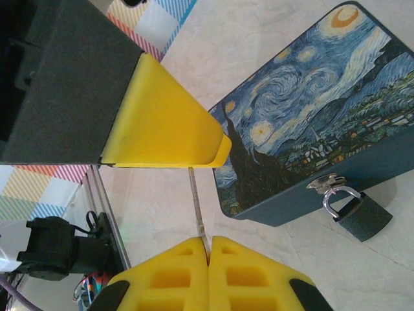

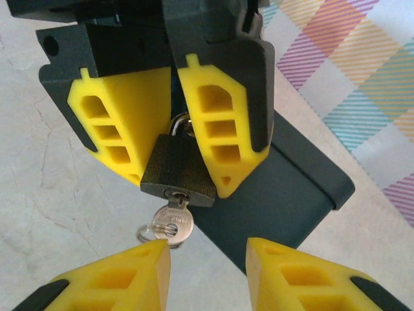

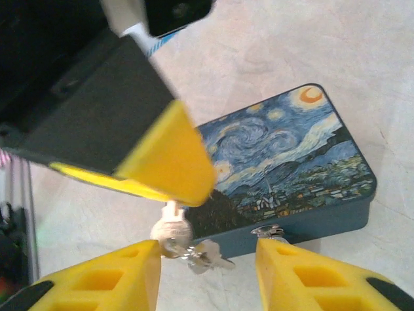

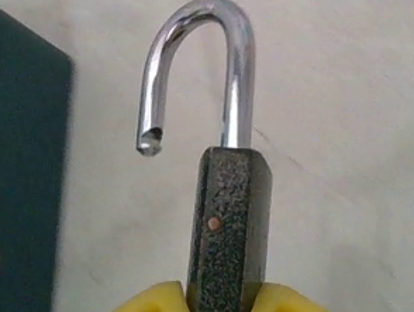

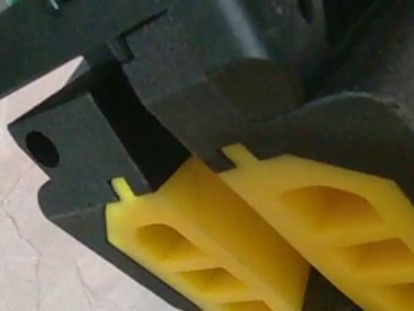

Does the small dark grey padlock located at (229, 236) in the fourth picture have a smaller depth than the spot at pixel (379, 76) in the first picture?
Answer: yes
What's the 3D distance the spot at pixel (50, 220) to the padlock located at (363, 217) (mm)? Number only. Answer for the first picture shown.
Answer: 432
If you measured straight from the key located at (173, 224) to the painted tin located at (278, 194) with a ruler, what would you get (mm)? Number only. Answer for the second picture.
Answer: 60
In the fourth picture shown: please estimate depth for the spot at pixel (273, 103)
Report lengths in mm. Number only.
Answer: 167
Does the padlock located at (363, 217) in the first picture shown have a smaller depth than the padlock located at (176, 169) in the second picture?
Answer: no
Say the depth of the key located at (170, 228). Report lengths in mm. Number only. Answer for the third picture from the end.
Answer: 101
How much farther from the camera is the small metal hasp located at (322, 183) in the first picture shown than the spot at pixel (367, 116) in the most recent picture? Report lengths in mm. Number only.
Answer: 126
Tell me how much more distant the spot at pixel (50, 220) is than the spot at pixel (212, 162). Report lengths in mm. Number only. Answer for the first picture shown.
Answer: 294
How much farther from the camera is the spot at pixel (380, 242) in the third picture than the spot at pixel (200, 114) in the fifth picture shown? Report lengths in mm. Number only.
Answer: 156
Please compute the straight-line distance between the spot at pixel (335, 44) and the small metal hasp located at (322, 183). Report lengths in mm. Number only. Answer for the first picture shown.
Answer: 111
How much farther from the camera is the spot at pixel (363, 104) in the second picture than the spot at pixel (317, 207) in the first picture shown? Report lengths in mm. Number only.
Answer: 229
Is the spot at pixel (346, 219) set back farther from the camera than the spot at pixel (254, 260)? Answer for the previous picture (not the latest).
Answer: yes
